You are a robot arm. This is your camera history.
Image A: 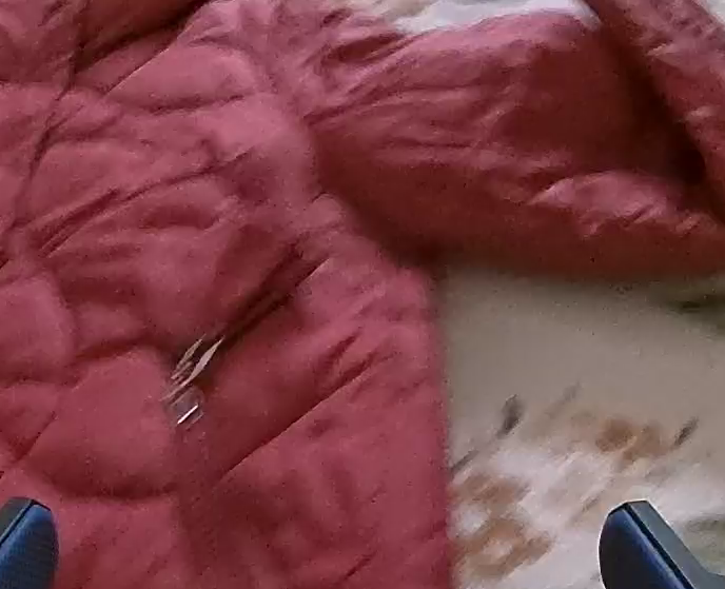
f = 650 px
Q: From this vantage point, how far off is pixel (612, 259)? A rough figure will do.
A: Roughly 25 cm.
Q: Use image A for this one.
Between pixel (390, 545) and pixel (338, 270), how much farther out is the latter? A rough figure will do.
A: 8 cm, approximately.
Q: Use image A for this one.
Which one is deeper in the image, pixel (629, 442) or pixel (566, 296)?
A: Pixel (566, 296) lies farther out.
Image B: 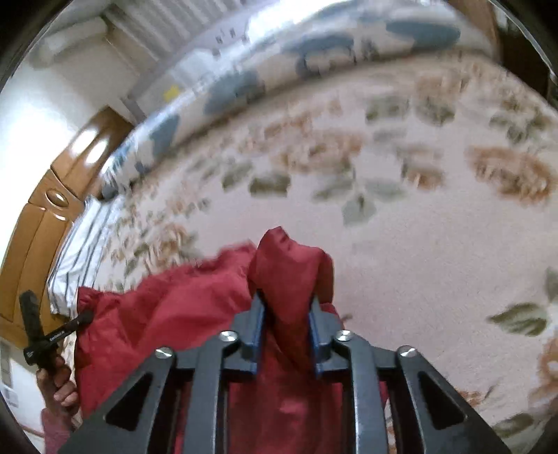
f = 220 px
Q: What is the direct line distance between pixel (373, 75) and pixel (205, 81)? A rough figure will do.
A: 64 cm
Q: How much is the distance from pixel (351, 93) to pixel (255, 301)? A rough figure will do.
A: Just about 49 cm.
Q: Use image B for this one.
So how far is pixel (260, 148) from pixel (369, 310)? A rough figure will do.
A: Somewhere around 37 cm.
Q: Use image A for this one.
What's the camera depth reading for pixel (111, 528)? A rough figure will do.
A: Close to 21 cm.
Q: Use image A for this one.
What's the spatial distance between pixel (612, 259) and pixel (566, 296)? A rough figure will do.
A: They're about 3 cm apart.
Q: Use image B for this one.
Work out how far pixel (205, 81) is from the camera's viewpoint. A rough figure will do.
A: Roughly 65 cm.
